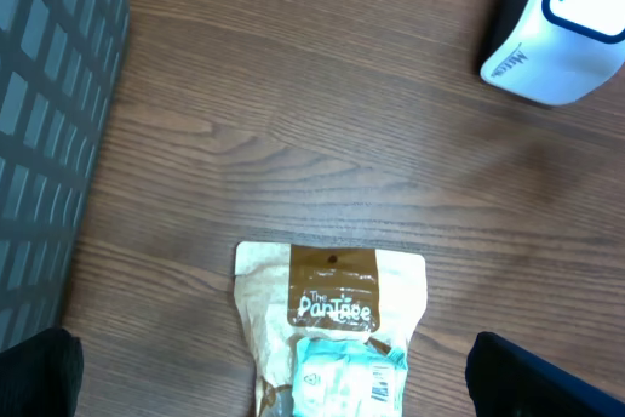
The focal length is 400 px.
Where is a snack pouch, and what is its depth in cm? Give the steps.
Location: (331, 302)
Endpoints: (245, 336), (411, 336)
Apparent span = 411 - 245 = 166 px
Physical span ≈ 12.9 cm
Depth = focal length * physical span / apparent span = 400 * 12.9 / 166 = 31.1 cm
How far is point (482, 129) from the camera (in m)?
0.356
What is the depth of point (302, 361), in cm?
27.5
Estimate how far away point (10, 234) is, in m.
0.193
